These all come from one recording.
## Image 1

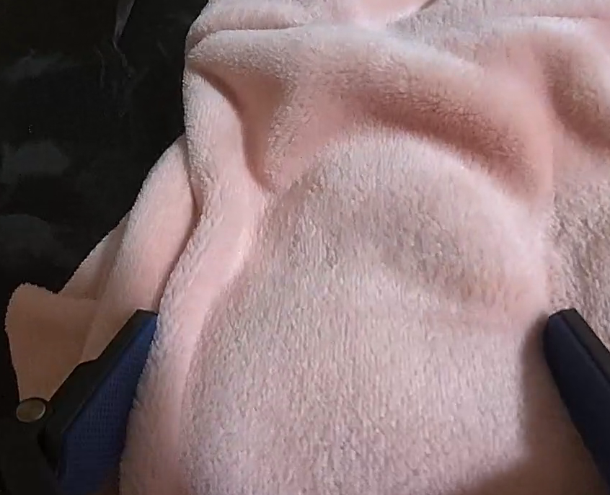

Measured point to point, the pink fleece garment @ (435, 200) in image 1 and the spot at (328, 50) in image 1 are 0.048 m apart.
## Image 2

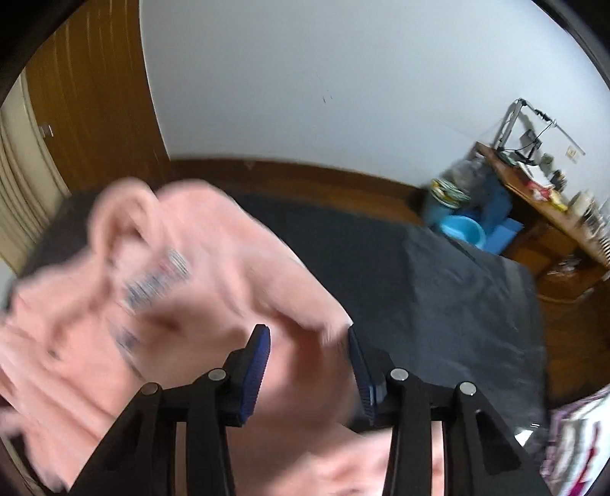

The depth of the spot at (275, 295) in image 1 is 0.099 m.
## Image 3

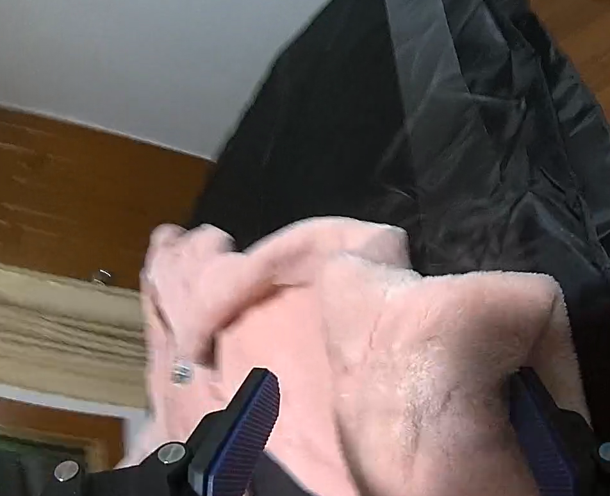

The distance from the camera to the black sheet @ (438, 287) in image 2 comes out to 0.237 m.
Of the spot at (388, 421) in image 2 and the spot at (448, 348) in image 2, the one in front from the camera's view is the spot at (388, 421) in image 2.
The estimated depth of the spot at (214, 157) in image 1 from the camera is 0.112 m.
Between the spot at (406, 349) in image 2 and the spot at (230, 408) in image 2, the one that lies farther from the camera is the spot at (406, 349) in image 2.
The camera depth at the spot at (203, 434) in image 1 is 0.090 m.
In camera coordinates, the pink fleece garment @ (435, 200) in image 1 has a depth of 0.098 m.
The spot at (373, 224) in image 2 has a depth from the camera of 0.279 m.
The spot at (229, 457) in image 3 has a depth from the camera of 0.079 m.
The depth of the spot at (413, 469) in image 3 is 0.103 m.
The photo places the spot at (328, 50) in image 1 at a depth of 0.107 m.
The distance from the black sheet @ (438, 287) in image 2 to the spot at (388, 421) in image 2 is 0.214 m.
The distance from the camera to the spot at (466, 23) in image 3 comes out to 0.181 m.
